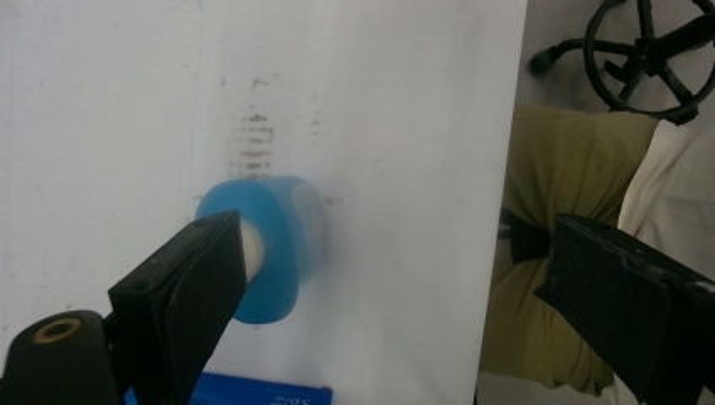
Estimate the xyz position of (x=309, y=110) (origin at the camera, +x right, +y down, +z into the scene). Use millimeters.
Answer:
(-46, -87, 346)

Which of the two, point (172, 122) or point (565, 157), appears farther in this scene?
point (565, 157)

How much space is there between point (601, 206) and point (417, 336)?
30.0 centimetres

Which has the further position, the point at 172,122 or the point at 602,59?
the point at 602,59

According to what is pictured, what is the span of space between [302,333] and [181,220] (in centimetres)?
16.2

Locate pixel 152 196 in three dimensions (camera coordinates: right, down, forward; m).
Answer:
(-0.199, -0.006, 0.354)

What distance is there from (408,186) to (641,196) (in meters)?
0.295

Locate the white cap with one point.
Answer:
(250, 245)

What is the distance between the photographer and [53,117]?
13.83 inches

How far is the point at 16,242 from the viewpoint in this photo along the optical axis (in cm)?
35.9

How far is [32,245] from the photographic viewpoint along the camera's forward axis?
14.14 inches

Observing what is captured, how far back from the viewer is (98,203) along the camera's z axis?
35.5cm

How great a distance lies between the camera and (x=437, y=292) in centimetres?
35.4

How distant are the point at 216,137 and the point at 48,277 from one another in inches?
8.69

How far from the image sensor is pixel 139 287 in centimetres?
6.2

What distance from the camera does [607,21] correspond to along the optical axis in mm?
937

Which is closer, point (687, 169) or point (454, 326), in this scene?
point (454, 326)

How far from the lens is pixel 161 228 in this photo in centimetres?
35.6
